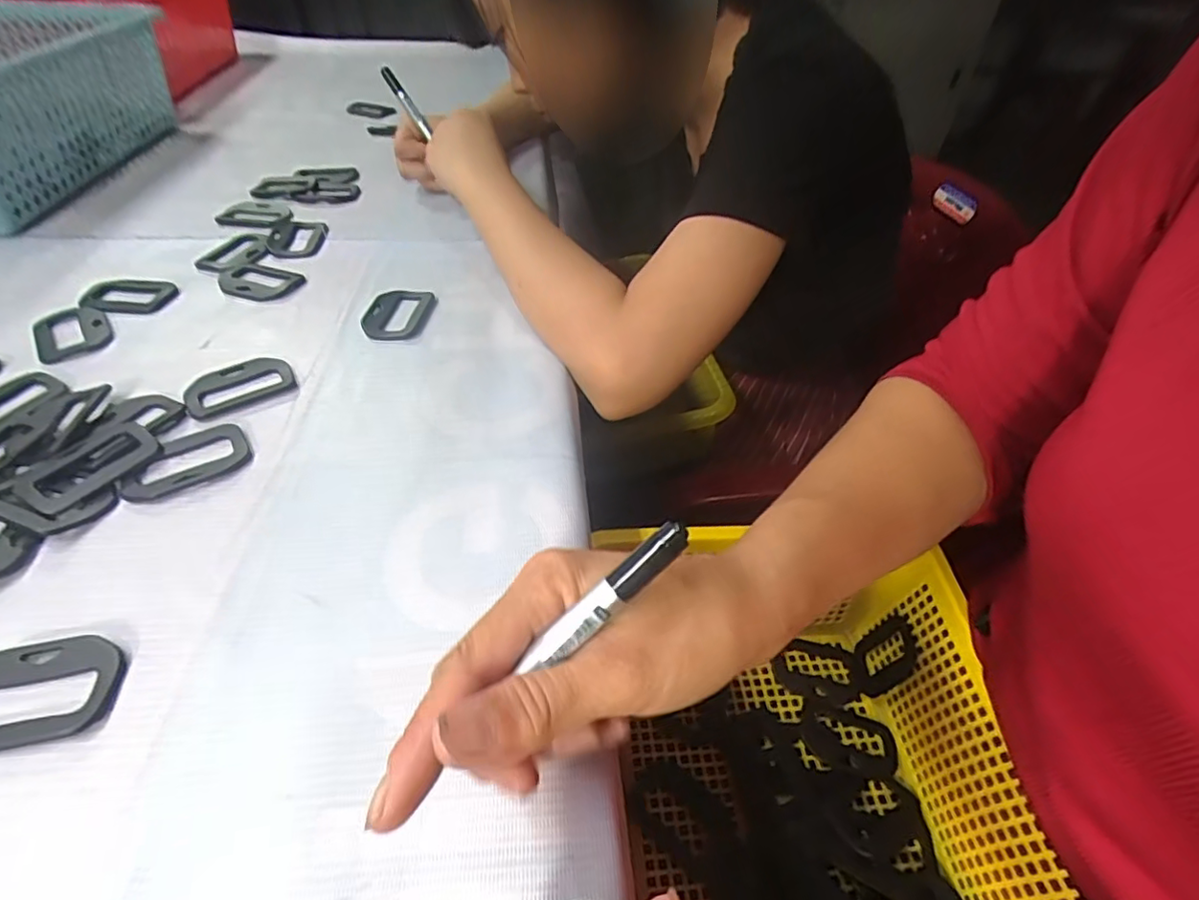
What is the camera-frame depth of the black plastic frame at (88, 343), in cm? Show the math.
Opposite edges: (34, 344), (110, 321)
Actual size across the line of sight: about 5.4 cm
Size in the image = sqrt((110 - 34)^2 + (344 - 321)^2) = 79 px
Focal length: about 580 px
Distance = focal length * actual size / size in the image = 580 * 5.4 / 79 = 39.6 cm
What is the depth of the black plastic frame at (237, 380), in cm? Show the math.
Opposite edges: (184, 404), (292, 368)
Actual size across the line of sight: about 7.1 cm
Size in the image = sqrt((292 - 184)^2 + (404 - 368)^2) = 114 px
Distance = focal length * actual size / size in the image = 580 * 7.1 / 114 = 36.1 cm
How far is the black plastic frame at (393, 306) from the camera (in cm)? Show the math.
Opposite edges: (363, 315), (430, 315)
Actual size across the line of sight: about 4.9 cm
Size in the image = 430 - 363 = 67 px
Distance = focal length * actual size / size in the image = 580 * 4.9 / 67 = 42.4 cm
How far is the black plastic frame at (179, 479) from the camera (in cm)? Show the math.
Opposite edges: (118, 489), (249, 442)
Actual size across the line of sight: about 7.6 cm
Size in the image = sqrt((249 - 118)^2 + (489 - 442)^2) = 139 px
Distance = focal length * actual size / size in the image = 580 * 7.6 / 139 = 31.7 cm
